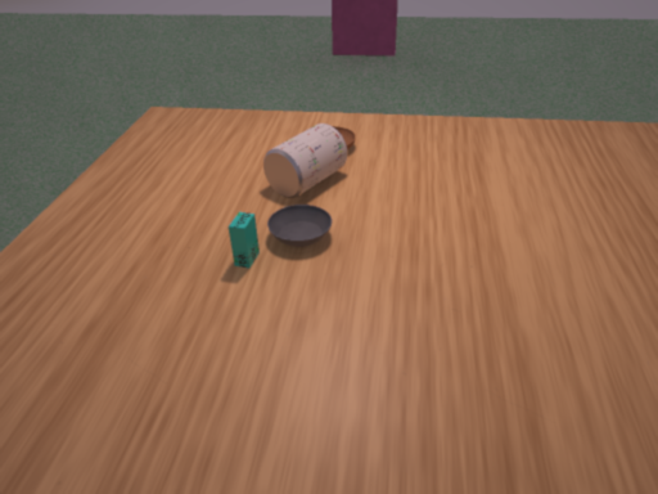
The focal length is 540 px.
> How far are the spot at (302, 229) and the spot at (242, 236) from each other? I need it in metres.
0.105 m
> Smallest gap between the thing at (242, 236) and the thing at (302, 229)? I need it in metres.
0.019 m
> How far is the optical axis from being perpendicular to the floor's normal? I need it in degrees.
37°
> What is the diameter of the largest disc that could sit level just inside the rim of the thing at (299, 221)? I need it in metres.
0.079 m
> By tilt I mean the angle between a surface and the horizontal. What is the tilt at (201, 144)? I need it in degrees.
0°
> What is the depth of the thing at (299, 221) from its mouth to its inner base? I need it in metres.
0.018 m
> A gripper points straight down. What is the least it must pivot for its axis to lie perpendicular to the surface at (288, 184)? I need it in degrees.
90°
